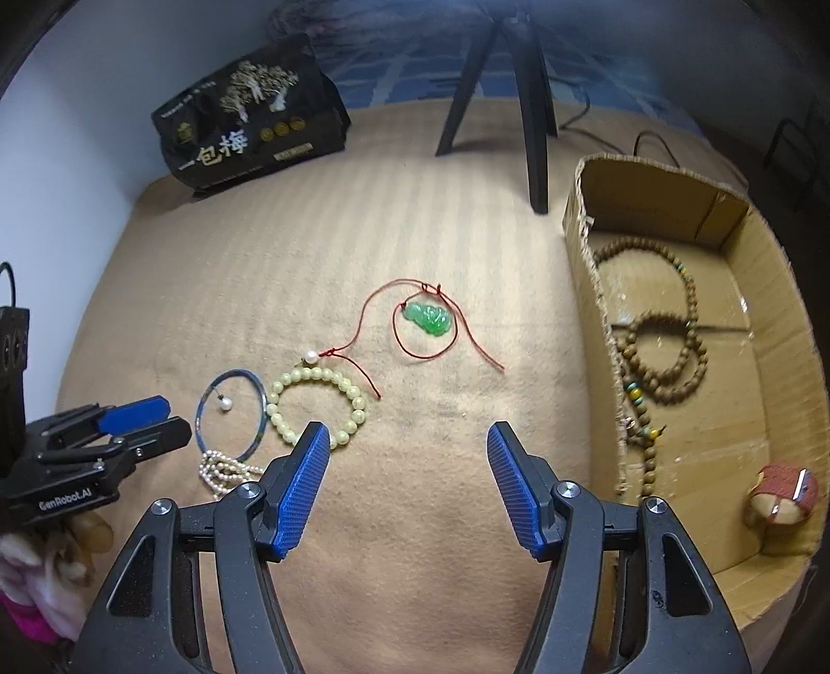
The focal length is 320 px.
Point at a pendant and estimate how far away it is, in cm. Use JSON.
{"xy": [428, 318], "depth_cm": 19.4}
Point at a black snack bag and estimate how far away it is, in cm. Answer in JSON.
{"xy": [249, 130], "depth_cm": 26.8}
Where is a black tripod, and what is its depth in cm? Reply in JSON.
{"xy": [535, 104], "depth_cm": 16.6}
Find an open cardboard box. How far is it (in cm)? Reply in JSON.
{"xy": [586, 249], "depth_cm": 12.1}
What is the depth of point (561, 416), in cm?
15.4
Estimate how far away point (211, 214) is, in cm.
31.5
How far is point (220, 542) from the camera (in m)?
0.052
